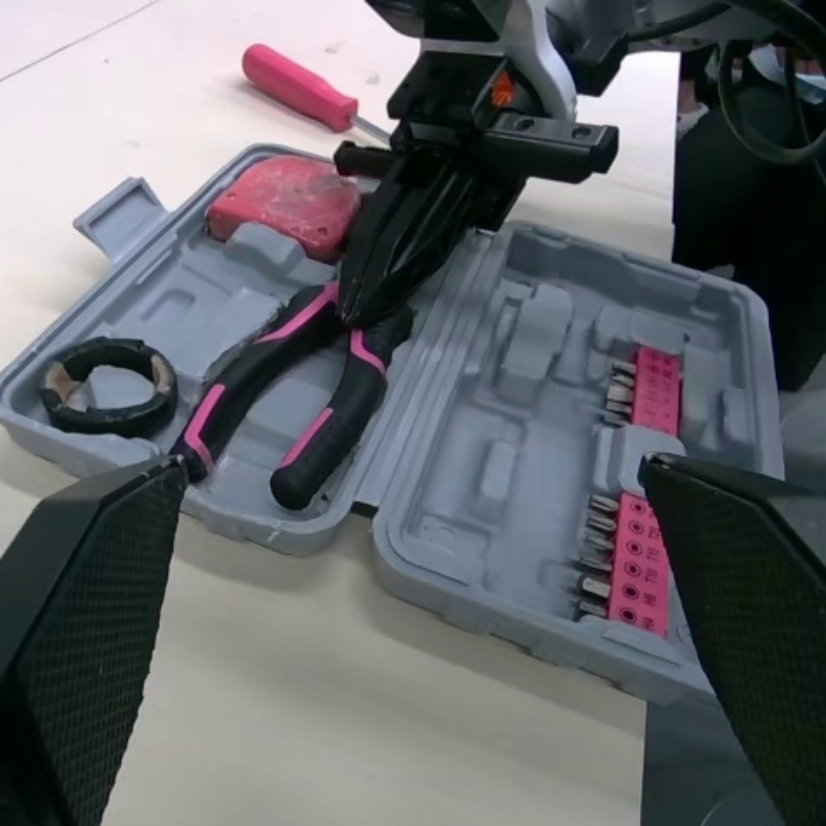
depth order the black tape roll at (70, 368) vs the pink handle at (292, 85) - farther: The pink handle
width of the black tape roll at (70, 368) in scene: 44 mm
